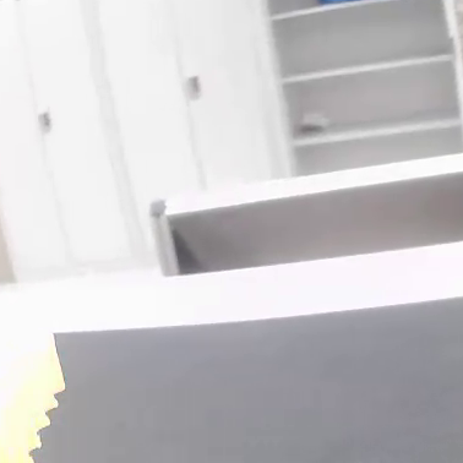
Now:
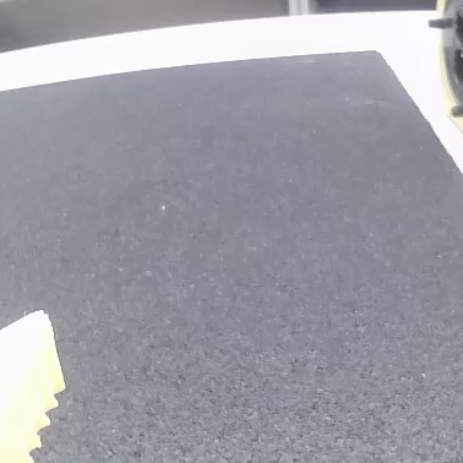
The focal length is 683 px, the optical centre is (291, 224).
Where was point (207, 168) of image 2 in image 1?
[405, 425]
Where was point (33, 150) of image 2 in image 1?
[241, 395]
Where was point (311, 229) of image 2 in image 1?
out of view
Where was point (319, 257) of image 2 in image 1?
out of view
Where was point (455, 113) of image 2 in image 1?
out of view
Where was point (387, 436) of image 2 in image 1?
out of view
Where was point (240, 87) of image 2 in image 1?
[439, 332]
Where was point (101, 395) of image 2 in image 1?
out of view
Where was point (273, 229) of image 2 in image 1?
out of view
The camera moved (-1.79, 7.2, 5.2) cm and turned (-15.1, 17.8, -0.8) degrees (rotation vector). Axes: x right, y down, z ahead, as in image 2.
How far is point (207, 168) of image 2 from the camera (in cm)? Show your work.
Same point in image 1: (405, 425)
Lens distortion: too large to triangulate
Depth ≈ 59.1 cm
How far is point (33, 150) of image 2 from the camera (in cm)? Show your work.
Same point in image 1: (241, 395)
Lens distortion: too large to triangulate
Depth ≈ 64.9 cm
